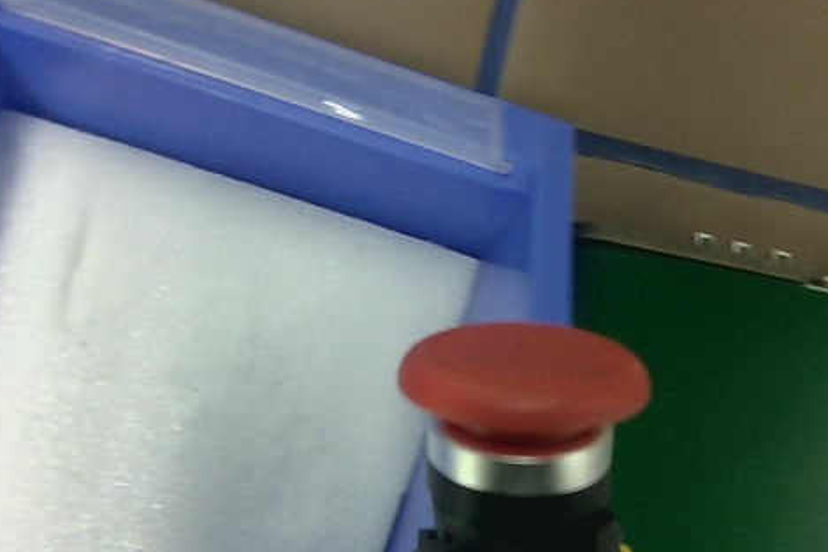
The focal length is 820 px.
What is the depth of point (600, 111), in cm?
32.7
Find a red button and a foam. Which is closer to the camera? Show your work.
Red button: at (537, 385), depth ~ 11.8 cm
Foam: at (159, 447), depth ~ 27.3 cm
Comparison: 11.8 < 27.3
Closer: red button
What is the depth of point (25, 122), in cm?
26.7
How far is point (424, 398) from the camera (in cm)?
12.5
